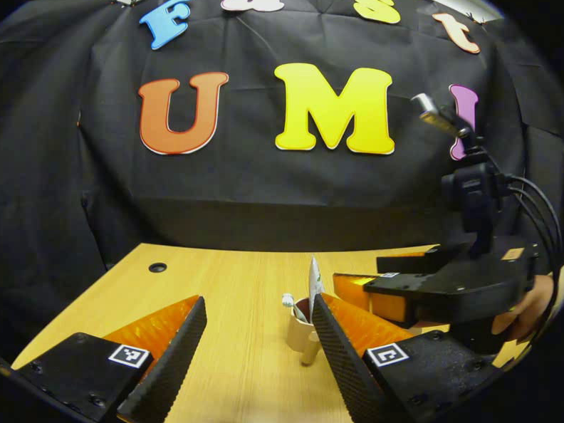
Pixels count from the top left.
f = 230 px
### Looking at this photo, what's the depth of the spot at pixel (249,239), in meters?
around 0.664 m

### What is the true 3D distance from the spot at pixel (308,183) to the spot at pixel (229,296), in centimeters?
around 38.7 cm

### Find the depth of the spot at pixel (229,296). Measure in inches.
around 18.0 in

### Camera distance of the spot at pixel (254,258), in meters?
around 0.636 m

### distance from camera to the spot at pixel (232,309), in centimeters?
around 41.5 cm

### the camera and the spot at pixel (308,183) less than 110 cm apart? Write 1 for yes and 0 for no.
1

